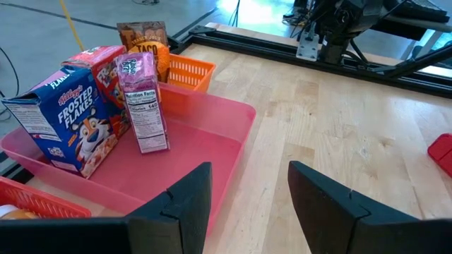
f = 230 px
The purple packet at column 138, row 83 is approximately 3 cm in width.
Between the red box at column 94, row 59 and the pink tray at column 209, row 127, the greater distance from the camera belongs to the pink tray.
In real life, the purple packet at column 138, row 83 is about 13 cm long.
